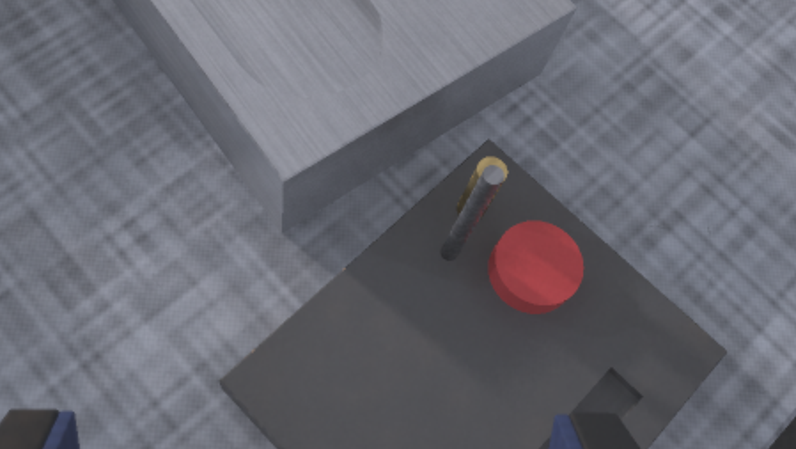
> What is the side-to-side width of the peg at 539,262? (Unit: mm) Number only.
24
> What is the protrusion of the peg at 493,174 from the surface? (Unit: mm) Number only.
48
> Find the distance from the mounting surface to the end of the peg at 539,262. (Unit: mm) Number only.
8
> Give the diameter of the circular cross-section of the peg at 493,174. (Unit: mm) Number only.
5
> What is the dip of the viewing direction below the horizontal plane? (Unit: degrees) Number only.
65
